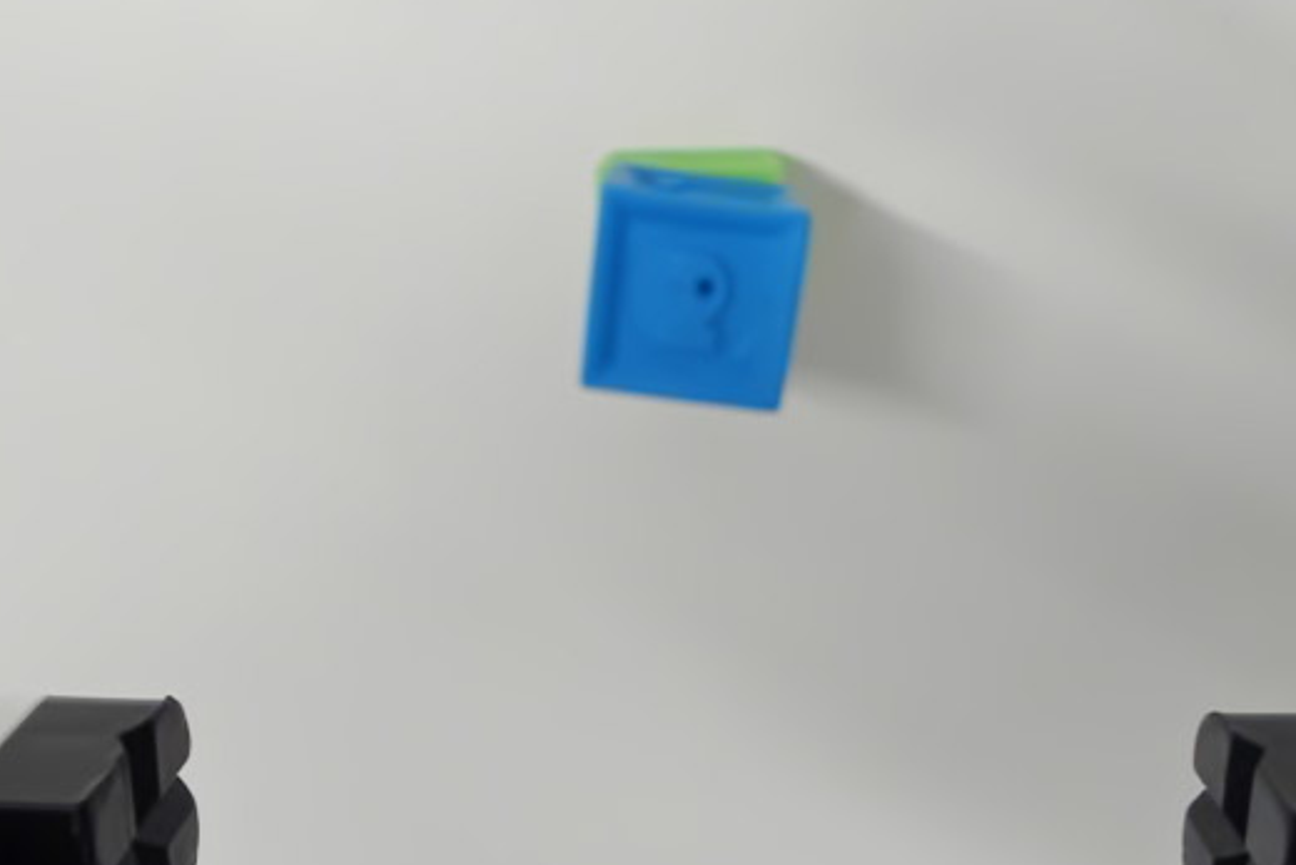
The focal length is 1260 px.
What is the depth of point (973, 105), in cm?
40.5
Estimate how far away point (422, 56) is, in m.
0.40
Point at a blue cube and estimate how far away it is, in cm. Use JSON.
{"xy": [701, 265], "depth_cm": 32.1}
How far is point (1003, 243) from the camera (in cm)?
41.7
